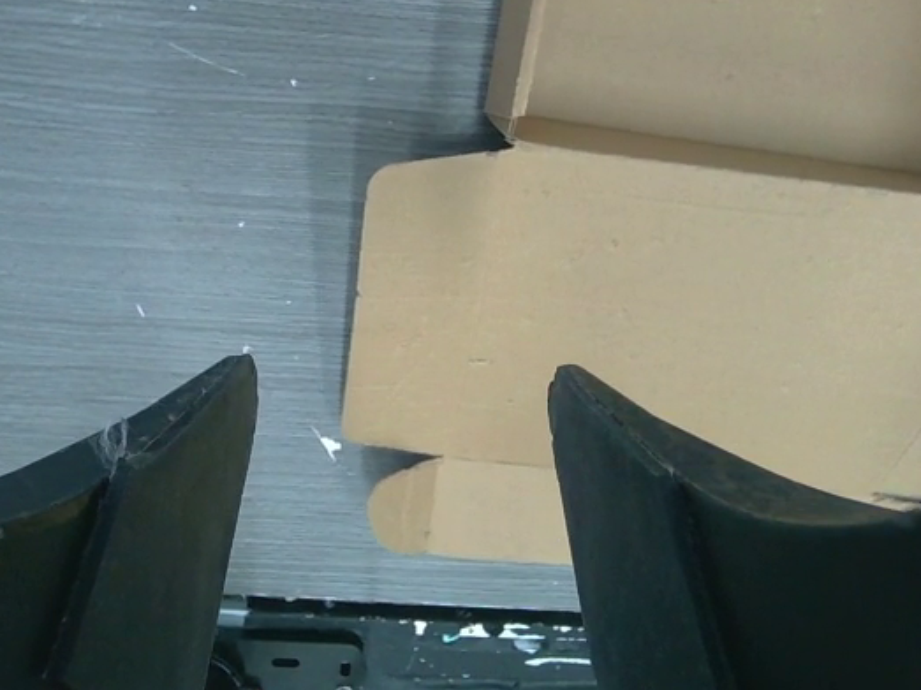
Q1. Tell me which way, left or right, the TCP should go for the cardboard located at <763, 280>.
A1. The cardboard located at <763, 280>? right.

Q2. how much further forward from the jaw tips to the cardboard located at <763, 280>
A2. 11.9 cm.

